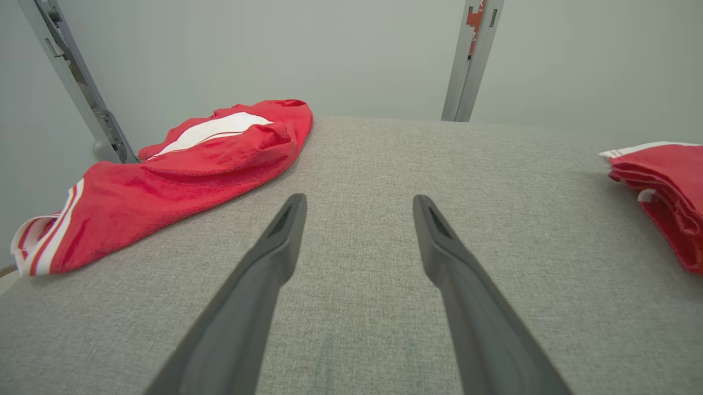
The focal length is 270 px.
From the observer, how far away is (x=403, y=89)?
0.671 metres

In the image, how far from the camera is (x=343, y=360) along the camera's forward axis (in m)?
0.150

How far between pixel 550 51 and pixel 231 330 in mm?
799

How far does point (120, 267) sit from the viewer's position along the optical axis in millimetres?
198

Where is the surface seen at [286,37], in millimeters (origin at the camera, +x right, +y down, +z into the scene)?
(-151, -356, 618)

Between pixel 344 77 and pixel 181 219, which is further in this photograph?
pixel 344 77

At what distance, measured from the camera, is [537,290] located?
0.589ft

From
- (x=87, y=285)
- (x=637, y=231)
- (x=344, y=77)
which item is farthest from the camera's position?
(x=344, y=77)

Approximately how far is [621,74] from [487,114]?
312 millimetres

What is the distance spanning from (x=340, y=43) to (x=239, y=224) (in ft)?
1.782

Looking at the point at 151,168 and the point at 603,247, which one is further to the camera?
the point at 151,168

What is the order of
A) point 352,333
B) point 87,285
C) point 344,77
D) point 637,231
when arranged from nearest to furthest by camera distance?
point 352,333 → point 87,285 → point 637,231 → point 344,77

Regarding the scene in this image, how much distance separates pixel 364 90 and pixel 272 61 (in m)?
0.238

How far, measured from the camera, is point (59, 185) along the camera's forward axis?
51.4cm

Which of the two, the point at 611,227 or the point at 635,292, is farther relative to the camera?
the point at 611,227

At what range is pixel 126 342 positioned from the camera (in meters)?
0.157

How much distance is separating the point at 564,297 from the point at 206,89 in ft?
2.708

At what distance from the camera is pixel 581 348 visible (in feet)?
0.500

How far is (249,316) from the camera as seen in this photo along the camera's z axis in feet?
0.206

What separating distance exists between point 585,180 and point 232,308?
347 mm

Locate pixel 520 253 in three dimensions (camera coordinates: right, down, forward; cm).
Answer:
(12.9, 4.9, 20.2)

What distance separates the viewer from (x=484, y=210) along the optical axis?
0.238 metres

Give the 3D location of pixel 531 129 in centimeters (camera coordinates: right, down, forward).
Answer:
(27.0, -9.0, 39.6)
